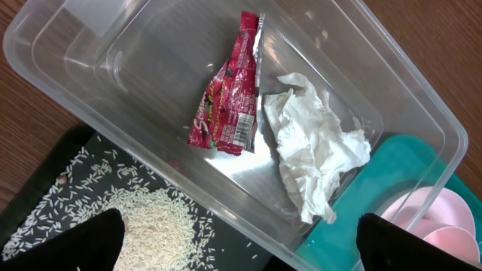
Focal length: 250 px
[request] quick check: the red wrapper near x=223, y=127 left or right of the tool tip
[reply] Left.
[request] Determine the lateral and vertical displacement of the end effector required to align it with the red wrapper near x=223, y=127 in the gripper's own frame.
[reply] 1.8 centimeters to the left; 3.0 centimeters down.
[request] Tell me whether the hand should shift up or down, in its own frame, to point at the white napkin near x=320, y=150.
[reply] Down.
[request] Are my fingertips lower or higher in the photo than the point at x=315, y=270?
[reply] Higher.
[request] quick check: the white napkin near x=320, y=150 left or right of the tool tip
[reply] Right.
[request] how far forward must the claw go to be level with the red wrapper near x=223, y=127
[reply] ~15.7 centimeters.
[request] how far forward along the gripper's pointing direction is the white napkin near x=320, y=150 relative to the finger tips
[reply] ~15.6 centimeters.
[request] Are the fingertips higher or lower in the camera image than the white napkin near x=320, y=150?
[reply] Lower.
